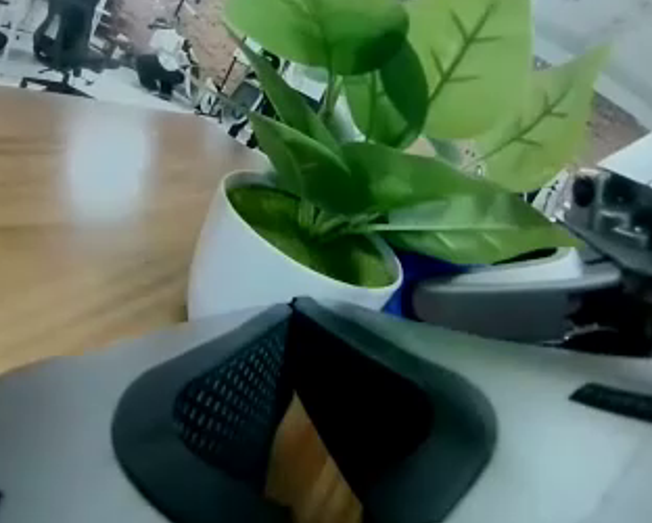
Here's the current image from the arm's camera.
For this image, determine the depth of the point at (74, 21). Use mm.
1144 millimeters, roughly.
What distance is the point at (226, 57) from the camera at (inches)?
The camera is 120.7 inches from the point at (226, 57).
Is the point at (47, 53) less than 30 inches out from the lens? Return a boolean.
false
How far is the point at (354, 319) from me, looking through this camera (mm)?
Depth: 104 millimeters.
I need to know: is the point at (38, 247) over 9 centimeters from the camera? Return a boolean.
true
